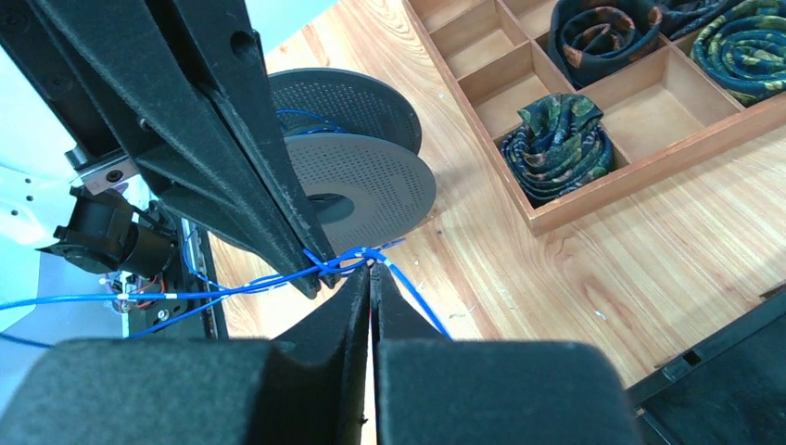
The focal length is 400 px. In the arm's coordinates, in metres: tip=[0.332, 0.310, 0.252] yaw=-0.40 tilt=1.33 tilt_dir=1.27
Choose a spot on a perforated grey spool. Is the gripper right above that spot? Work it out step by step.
Perforated grey spool: at (359, 167)
Going straight down, the gripper lands at: (480, 352)
Error right in the picture ≈ -0.055 m
Error up in the picture ≈ 0.117 m
Picture right, in the arm's axes = (cos(yaw), sin(yaw)) = (cos(-0.40), sin(-0.40)) = (0.921, -0.389)
Picture up, in the arm's axes = (-sin(yaw), cos(yaw)) = (0.389, 0.921)
Move = error right · picture right + error up · picture up = -0.055 · (0.921, -0.389) + 0.117 · (0.389, 0.921) = (-0.005, 0.129) m
New position = tip + move = (0.332, 0.310) + (-0.005, 0.129) = (0.327, 0.439) m
Length of the move = √((-0.005)² + 0.129²) = 0.129 m
Lined up (within 0.02 m)? 0.129 ≥ 0.02, so no
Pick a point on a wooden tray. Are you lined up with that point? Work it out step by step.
Wooden tray: at (675, 120)
Going straight down, the gripper lands at: (480, 352)
Error right in the picture ≈ 0.194 m
Error up in the picture ≈ 0.187 m
Picture right, in the arm's axes = (cos(yaw), sin(yaw)) = (cos(-0.40), sin(-0.40)) = (0.921, -0.389)
Picture up, in the arm's axes = (-sin(yaw), cos(yaw)) = (0.389, 0.921)
Move = error right · picture right + error up · picture up = 0.194 · (0.921, -0.389) + 0.187 · (0.389, 0.921) = (0.251, 0.097) m
New position = tip + move = (0.332, 0.310) + (0.251, 0.097) = (0.583, 0.407) m
Length of the move = √(0.251² + 0.097²) = 0.269 m
Lined up (within 0.02 m)? 0.269 ≥ 0.02, so no
